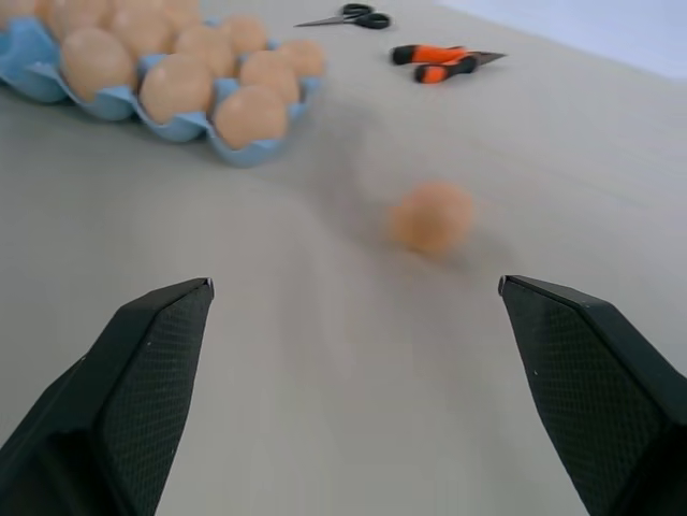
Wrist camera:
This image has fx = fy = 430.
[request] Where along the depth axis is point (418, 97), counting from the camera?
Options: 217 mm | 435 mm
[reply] 435 mm
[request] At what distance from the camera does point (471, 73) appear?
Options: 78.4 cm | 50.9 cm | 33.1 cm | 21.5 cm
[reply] 50.9 cm
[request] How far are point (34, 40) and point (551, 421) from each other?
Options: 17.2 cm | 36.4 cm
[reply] 36.4 cm
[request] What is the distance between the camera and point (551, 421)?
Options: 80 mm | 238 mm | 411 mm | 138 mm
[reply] 80 mm
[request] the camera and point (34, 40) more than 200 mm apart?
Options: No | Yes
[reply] Yes
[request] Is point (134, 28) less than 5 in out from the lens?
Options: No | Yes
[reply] No
